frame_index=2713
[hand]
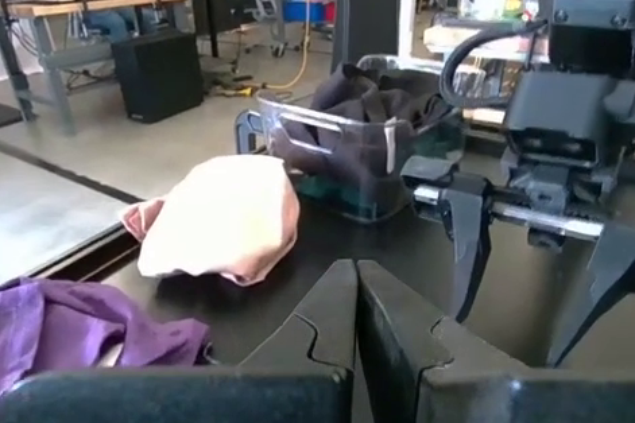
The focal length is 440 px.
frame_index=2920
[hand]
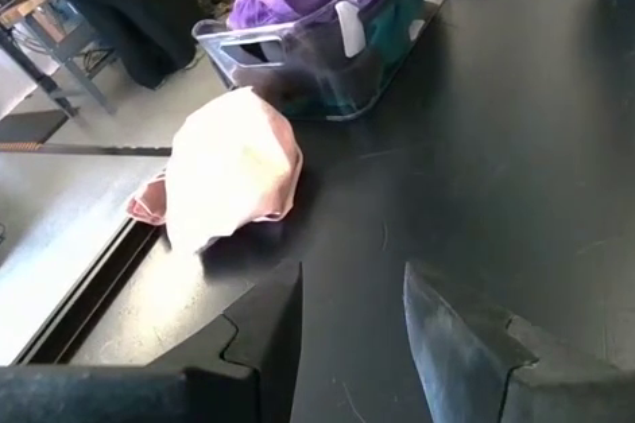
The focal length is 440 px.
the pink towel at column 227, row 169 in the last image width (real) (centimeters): 14.2
